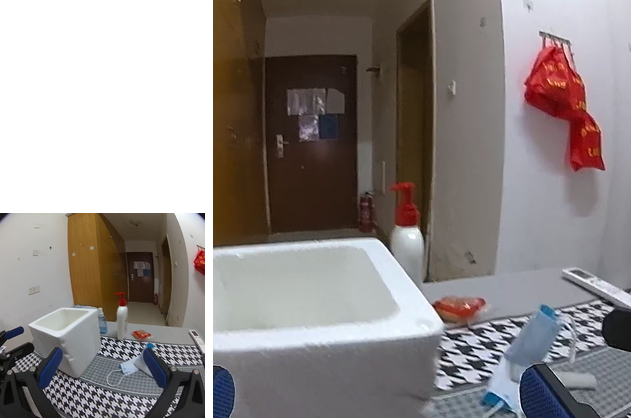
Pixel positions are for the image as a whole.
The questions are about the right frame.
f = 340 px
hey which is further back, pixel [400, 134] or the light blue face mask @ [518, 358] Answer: pixel [400, 134]
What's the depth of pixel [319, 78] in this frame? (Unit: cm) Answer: 358 centimetres
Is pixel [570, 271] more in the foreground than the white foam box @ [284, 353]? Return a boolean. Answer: false
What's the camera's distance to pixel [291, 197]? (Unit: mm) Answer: 3701 millimetres
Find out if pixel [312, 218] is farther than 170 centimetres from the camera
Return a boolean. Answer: true
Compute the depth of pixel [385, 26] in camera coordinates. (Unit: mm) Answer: 3140 millimetres
